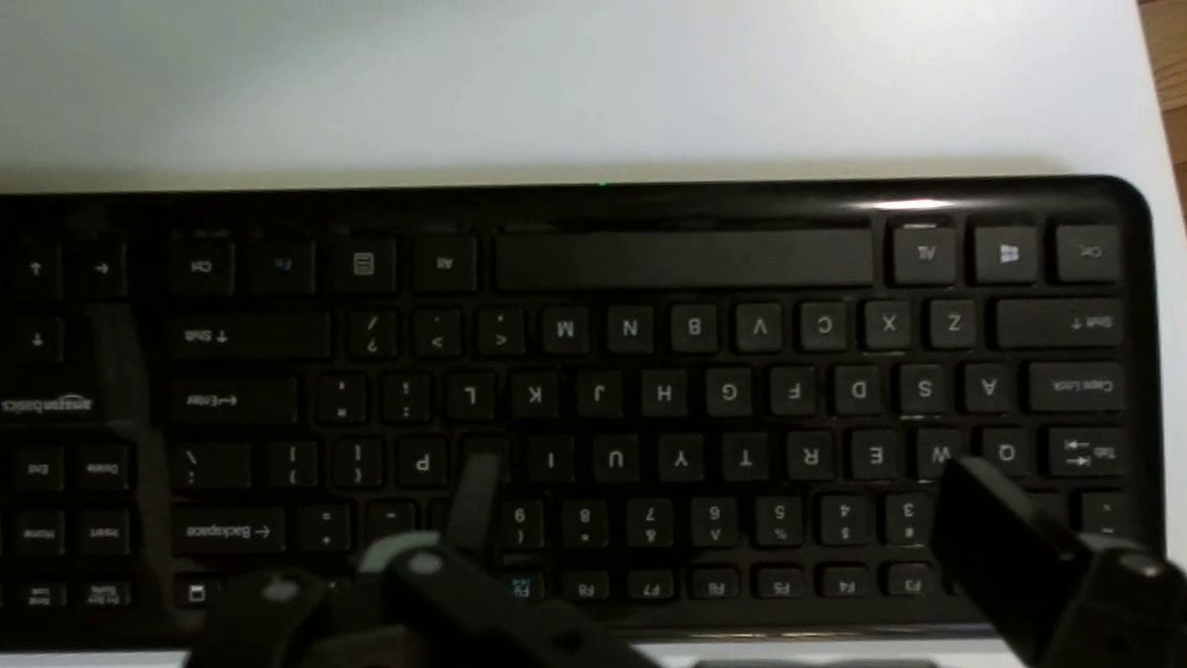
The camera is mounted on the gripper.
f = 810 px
The width across the space bar works out to 1.6 cm.
The actual length of the space bar is close to 10.9 cm.
Between the space bar seen at (x=804, y=257) and the keyboard seen at (x=191, y=381), the distance is 18.2 cm.
In this image, the depth of the space bar is roughly 23.5 cm.
